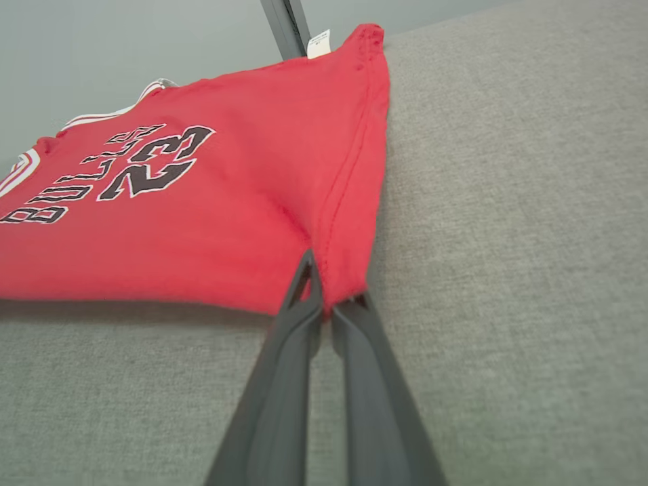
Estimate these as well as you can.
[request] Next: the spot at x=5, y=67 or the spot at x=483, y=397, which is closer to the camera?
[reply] Looks like the spot at x=483, y=397.
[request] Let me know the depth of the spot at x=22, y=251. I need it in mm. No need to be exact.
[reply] Somewhere near 215 mm.
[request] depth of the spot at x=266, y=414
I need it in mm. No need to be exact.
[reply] It's roughly 61 mm from the lens.
